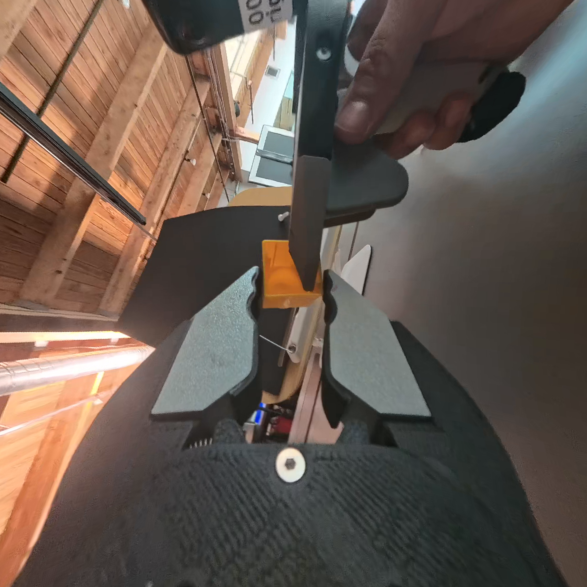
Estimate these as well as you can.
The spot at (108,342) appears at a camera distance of 3.42 m.
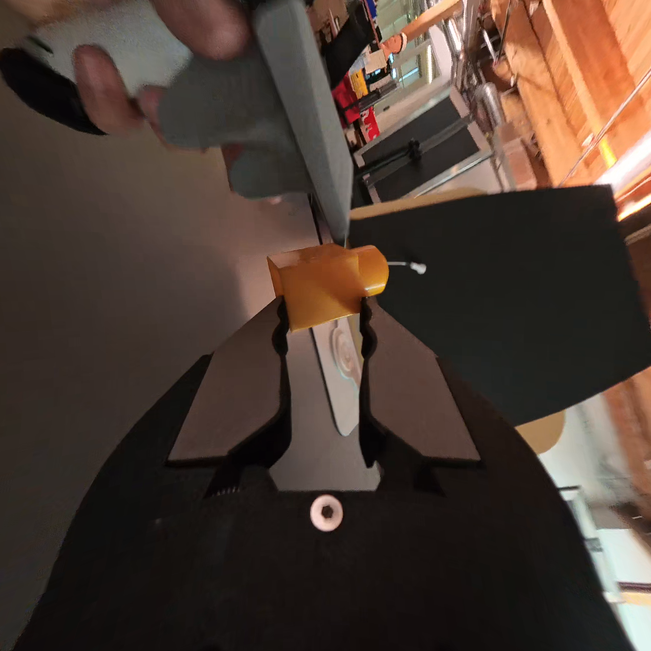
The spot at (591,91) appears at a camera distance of 3.08 m.
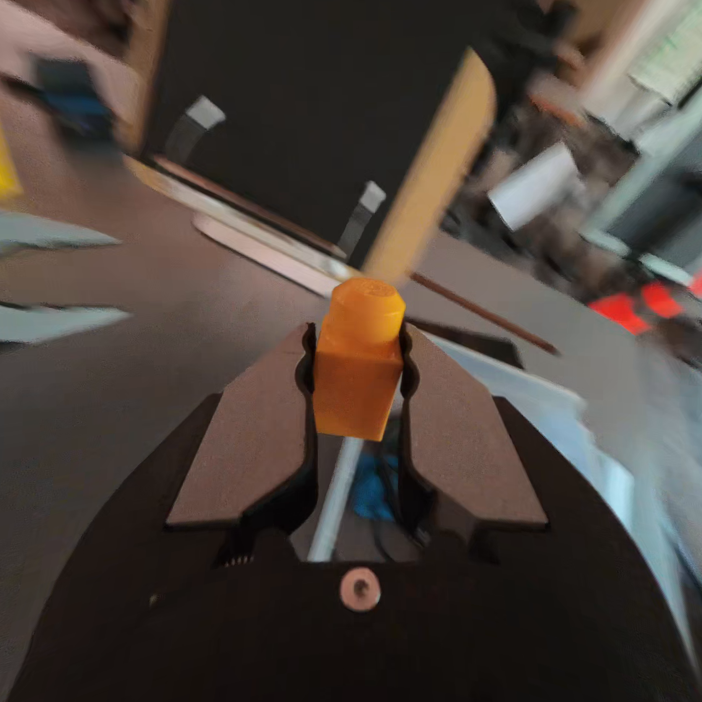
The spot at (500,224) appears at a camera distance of 2.38 m.
